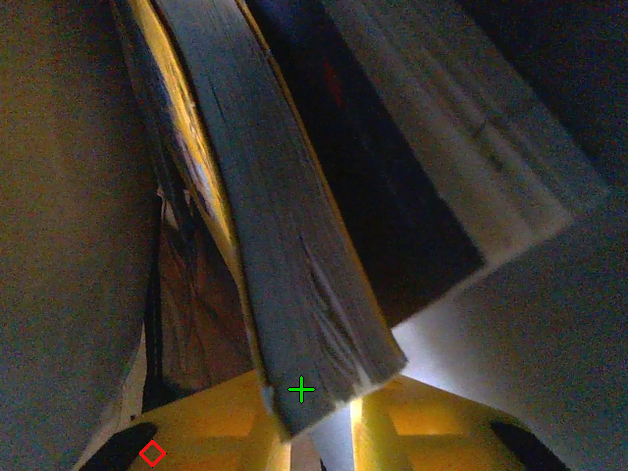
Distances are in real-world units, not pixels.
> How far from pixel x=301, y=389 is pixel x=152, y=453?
1.0 in
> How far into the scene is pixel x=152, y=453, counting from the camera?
2.2 in
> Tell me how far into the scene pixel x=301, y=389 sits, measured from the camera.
2.6 in
